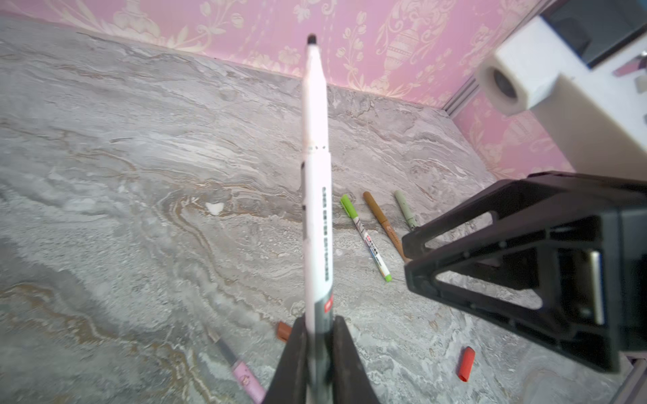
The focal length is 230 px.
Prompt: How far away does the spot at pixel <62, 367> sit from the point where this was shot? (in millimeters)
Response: about 179mm

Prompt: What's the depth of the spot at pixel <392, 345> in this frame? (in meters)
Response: about 0.287m

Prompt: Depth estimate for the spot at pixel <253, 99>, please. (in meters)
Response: about 0.431m

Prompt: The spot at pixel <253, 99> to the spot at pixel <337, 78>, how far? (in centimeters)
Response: about 26.4cm

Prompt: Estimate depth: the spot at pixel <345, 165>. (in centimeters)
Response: about 43.4cm

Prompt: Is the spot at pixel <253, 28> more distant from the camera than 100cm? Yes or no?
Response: no

